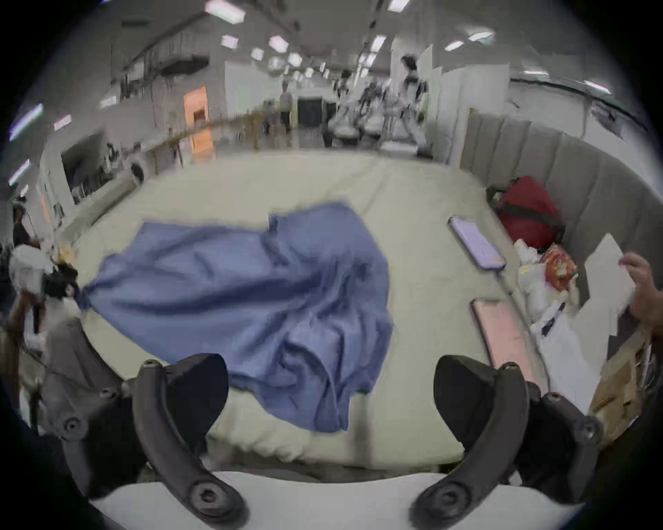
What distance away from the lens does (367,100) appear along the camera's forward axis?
2777 millimetres

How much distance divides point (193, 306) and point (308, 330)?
0.511 ft

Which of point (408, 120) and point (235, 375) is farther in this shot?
point (408, 120)

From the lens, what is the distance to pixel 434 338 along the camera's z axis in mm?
205

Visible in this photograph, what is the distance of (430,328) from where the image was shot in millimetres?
215

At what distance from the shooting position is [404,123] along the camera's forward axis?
1872 mm

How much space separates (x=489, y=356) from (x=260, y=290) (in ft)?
0.992

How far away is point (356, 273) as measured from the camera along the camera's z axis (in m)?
0.259

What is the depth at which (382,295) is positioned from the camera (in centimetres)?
24.3

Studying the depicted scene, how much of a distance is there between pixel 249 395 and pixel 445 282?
0.300 metres

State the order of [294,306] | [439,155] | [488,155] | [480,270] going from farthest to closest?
[439,155] → [488,155] → [480,270] → [294,306]

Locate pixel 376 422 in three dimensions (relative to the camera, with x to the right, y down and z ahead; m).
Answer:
(0.043, 0.149, 0.142)

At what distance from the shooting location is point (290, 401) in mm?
152

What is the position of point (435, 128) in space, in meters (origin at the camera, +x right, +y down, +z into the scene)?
(2.009, -2.638, 2.816)

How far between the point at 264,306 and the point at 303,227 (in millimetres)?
167

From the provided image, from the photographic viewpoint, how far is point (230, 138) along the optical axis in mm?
5255

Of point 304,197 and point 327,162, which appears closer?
point 304,197

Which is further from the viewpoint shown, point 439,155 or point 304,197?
point 439,155

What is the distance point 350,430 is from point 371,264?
0.211 metres

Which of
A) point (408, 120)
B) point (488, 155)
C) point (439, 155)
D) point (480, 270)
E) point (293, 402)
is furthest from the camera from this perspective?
point (439, 155)

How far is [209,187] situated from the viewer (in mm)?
575

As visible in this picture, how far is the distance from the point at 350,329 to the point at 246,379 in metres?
0.118

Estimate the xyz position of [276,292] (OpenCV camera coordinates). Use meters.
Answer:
(-0.068, 0.033, 0.234)
